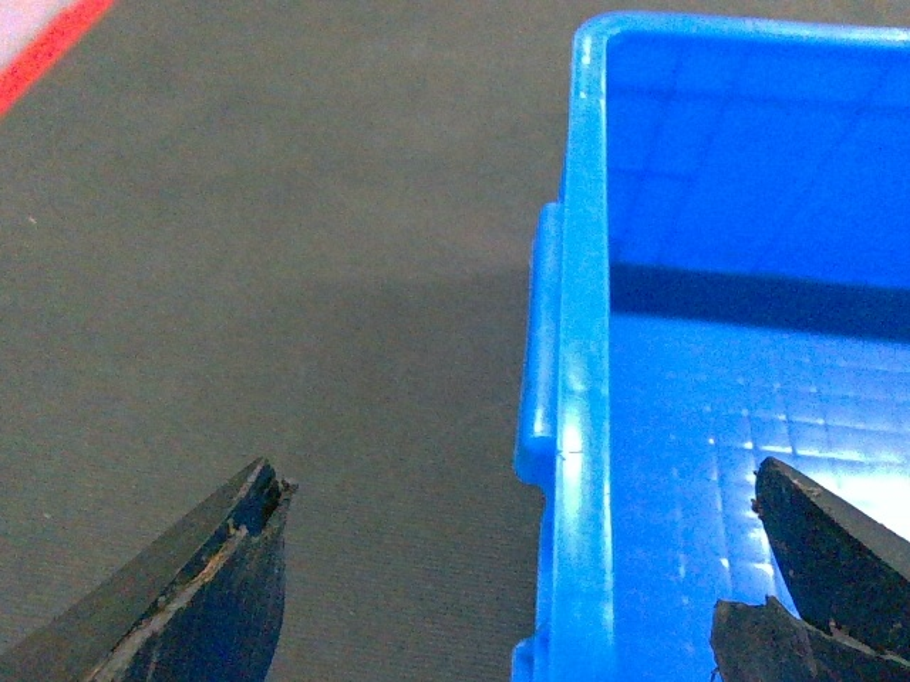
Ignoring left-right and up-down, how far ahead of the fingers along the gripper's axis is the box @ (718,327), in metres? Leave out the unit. 0.25
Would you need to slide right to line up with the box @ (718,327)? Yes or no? yes
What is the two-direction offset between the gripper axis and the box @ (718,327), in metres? right: 0.15, down: 0.10
